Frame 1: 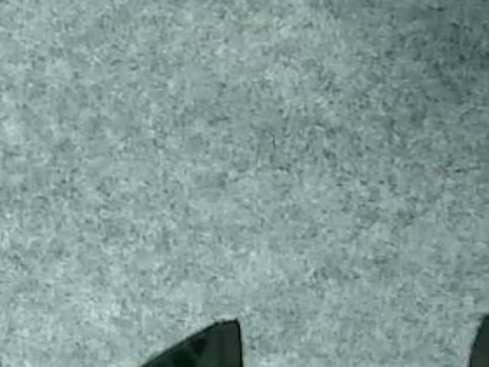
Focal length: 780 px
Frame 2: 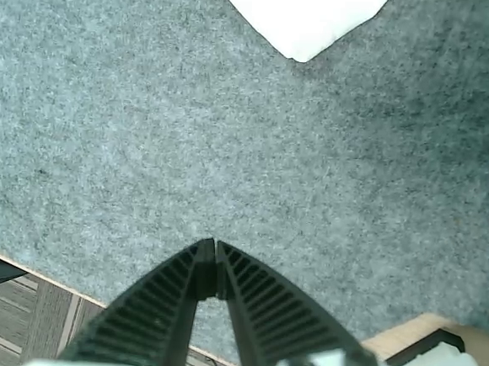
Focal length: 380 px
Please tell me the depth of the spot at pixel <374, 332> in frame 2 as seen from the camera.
238 mm

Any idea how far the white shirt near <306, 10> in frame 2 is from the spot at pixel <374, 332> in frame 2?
194 mm

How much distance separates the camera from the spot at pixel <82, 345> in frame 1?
231 mm

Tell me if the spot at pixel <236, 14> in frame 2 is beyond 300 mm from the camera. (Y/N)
N

